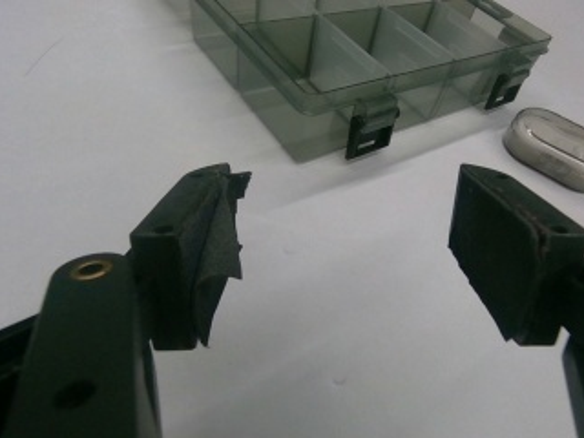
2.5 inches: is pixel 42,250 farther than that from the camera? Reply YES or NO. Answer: YES
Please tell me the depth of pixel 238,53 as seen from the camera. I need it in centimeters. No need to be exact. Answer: 21 centimeters
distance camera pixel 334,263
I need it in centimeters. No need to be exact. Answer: 16 centimeters
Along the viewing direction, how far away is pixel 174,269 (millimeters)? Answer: 76 millimeters
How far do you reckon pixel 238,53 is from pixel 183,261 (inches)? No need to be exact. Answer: 6 inches
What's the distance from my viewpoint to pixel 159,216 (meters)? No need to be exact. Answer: 0.08 meters
